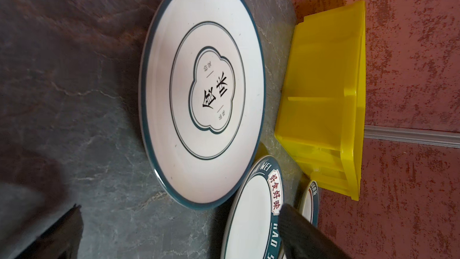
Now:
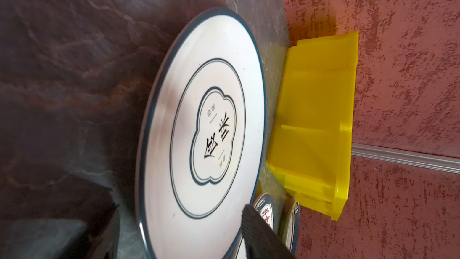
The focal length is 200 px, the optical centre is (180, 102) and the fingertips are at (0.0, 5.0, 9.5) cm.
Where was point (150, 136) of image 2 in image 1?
[148, 73]
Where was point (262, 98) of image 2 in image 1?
[260, 64]
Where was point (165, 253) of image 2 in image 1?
[168, 170]
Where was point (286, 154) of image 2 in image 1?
[293, 124]
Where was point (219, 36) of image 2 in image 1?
[211, 1]
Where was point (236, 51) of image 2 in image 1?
[230, 17]
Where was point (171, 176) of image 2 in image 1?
[172, 113]
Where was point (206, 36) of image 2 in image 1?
out of view
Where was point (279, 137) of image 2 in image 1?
[286, 108]
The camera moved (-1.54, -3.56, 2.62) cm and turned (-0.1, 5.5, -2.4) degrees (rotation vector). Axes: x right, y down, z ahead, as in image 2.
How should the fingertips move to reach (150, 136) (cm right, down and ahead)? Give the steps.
In image 1: (148, 73)
Lens distortion: small
Without the rotation = (148, 73) rotated by (0.1, -5.5, 2.4) degrees = (129, 70)
Disparity in y = 70 − 136 = -66 px
Pixels from centre = 70 − 102 = -32 px
Depth = (focal length × move down − pixels from centre × move ahead) ÷ disparity = (200 × (-3.56) − (-32) × 2.62) ÷ (-66) = (-712 − (-83.84)) ÷ (-66) = -628.16 ÷ (-66) = 9.5 cm
Right of the camera = (x − centre x) × depth ÷ focal length = (150 − 180) × 9.5 ÷ 200 = -1.4 cm
Down from the camera = (y − centre y) × depth ÷ focal length = (136 − 102) × 9.5 ÷ 200 = 1.6 cm
Offset = (right, down, depth) − fingertips = (-1.4, 1.6, 9.5) − (0.0, 5.0, 9.5) = (-1.4, -3.4, 0.0) cm
Between the fingers? no
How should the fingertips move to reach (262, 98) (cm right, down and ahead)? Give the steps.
In image 1: (260, 64)
Lens distortion: small
Without the rotation = (260, 64) rotated by (0.1, -5.5, 2.4) degrees = (240, 68)
Disparity in y = 68 − 98 = -30 px
Pixels from centre = 68 − 102 = -34 px
Depth = (focal length × move down − pixels from centre × move ahead) ÷ disparity = (200 × (-3.56) − (-34) × 2.62) ÷ (-30) = (-712 − (-89.08)) ÷ (-30) = -622.92 ÷ (-30) = 20.8 cm
Right of the camera = (x − centre x) × depth ÷ focal length = (262 − 180) × 20.8 ÷ 200 = 8.5 cm
Down from the camera = (y − centre y) × depth ÷ focal length = (98 − 102) × 20.8 ÷ 200 = -0.4 cm
Offset = (right, down, depth) − fingertips = (8.5, -0.4, 20.8) − (0.0, 5.0, 9.5) = (8.5, -5.4, 11.3) cm
Between the fingers? no
